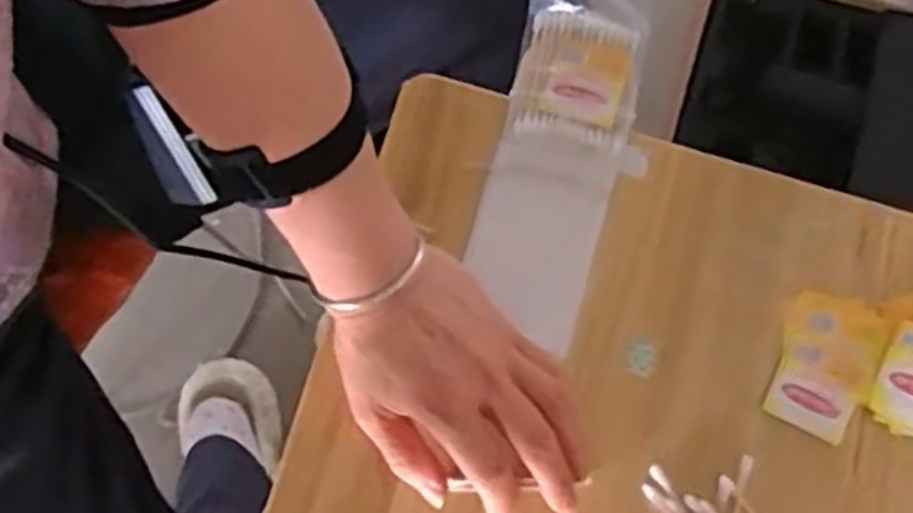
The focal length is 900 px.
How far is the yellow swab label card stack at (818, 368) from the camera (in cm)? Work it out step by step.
Opposite edges: (846, 298), (799, 431)
Real size ≈ 7.4 cm
Size in the image = √((846 - 799)² + (431 - 298)²) = 141 px
Distance = focal length · real size / size in the image = 900 · 7.4 / 141 = 47.2 cm
